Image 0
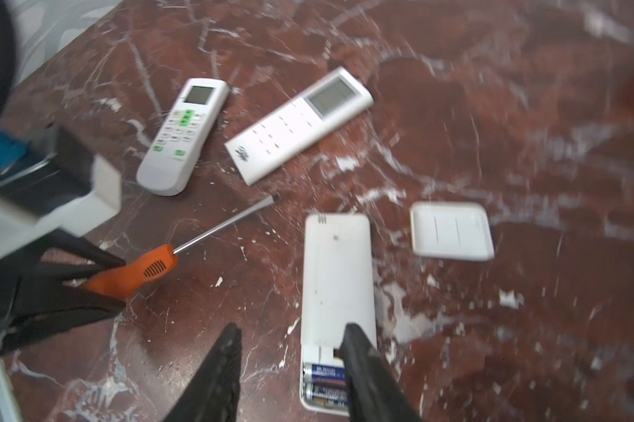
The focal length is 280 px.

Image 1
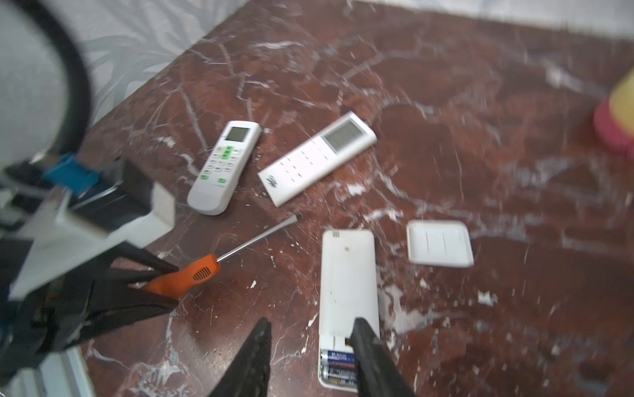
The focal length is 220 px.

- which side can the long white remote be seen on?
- left
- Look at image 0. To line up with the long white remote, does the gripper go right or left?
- left
